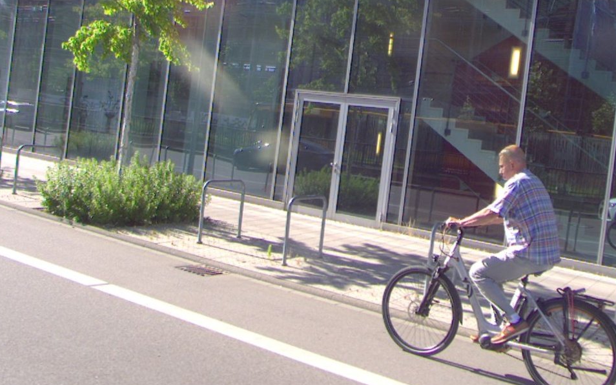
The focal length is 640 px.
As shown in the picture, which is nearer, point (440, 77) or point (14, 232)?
point (14, 232)

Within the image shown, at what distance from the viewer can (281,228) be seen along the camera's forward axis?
10971mm

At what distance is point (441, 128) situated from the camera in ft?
39.0

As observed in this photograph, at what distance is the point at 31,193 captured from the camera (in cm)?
1215

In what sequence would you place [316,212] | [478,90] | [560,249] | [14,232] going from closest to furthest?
[560,249] < [14,232] < [316,212] < [478,90]

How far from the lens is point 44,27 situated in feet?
58.4

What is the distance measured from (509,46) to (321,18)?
16.4 ft

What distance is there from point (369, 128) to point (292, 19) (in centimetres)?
2426

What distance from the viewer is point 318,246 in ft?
32.3

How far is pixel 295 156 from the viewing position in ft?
42.9

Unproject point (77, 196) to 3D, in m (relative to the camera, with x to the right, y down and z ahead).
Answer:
(-3.42, 0.03, 9.80)

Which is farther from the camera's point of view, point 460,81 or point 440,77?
point 440,77

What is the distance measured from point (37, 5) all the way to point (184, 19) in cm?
822

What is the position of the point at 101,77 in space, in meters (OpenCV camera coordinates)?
(-7.08, -3.83, 22.29)

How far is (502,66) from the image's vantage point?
1336cm

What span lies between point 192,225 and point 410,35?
29.0 ft

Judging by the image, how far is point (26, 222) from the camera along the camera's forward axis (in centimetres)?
934

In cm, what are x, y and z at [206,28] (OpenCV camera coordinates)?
(-304, -478, 1930)

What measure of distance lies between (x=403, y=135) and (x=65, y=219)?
19.1ft

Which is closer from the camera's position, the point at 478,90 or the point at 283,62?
the point at 478,90

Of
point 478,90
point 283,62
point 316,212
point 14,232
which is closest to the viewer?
point 14,232

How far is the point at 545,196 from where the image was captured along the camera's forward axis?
4568 mm

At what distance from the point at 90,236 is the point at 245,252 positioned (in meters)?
2.13
